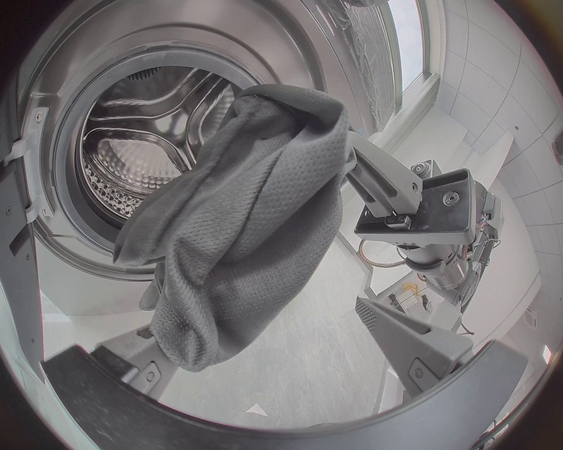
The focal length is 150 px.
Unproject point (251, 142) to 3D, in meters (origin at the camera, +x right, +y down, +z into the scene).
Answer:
(-0.015, -0.040, 0.068)

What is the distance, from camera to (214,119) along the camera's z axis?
35.4 cm

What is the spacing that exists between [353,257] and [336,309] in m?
1.402

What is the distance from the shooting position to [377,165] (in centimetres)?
8.1

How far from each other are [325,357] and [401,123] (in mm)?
2275

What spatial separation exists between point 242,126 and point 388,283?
201.0cm

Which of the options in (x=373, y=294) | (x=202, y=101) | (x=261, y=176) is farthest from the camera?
(x=373, y=294)

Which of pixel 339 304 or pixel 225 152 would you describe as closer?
pixel 225 152

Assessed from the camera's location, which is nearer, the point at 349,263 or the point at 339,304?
the point at 339,304

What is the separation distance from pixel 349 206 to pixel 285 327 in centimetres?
203.2

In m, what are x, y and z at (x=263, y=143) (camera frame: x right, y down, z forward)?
(-0.008, -0.037, 0.065)

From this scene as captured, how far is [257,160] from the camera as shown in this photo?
0.062m

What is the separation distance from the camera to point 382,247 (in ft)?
6.936

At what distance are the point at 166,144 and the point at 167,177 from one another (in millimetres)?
113

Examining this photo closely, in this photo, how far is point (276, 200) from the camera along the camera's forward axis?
0.178 ft

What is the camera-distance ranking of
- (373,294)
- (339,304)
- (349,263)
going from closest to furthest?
(339,304) < (373,294) < (349,263)

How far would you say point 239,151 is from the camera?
0.068 metres

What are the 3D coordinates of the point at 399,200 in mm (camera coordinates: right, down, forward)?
(80, -16, 86)

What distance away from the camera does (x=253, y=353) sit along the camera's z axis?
46.8cm

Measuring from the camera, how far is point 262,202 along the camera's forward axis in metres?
0.056

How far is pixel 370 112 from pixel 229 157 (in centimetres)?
30.3

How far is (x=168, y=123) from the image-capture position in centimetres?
28.2

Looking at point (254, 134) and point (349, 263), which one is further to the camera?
point (349, 263)
